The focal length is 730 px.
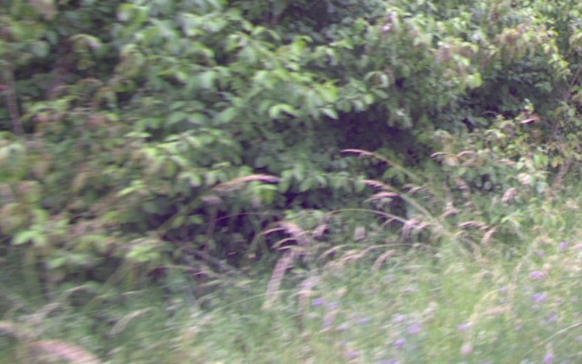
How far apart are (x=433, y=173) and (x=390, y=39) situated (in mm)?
1248

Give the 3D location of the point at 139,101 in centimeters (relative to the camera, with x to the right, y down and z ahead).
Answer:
(-72, -38, 363)

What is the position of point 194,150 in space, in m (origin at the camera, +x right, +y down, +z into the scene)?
(-0.49, -0.16, 3.89)

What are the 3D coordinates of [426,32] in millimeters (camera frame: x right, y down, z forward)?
(797, -844, 4184)

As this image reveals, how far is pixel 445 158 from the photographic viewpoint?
15.8ft

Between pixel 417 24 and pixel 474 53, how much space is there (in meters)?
0.54

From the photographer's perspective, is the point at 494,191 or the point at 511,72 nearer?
the point at 511,72

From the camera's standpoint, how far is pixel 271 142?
4.15 m

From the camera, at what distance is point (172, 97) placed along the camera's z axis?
393cm

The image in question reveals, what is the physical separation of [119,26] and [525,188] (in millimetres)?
4316

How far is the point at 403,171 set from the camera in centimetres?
483

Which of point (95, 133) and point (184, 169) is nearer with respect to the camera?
point (95, 133)

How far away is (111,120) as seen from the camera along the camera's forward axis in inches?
133

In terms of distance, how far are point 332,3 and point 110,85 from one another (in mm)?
1853

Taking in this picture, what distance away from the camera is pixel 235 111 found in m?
3.59

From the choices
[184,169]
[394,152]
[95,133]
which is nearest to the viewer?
[95,133]

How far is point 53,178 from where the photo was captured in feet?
11.9

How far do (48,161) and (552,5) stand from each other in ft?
12.6

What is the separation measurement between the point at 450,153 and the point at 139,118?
6.88ft

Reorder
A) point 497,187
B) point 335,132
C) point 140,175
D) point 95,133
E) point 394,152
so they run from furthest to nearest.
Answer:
1. point 497,187
2. point 335,132
3. point 394,152
4. point 140,175
5. point 95,133

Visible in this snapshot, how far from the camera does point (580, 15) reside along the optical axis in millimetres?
5376

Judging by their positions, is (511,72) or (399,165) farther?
(511,72)

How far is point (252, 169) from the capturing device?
4.40 metres
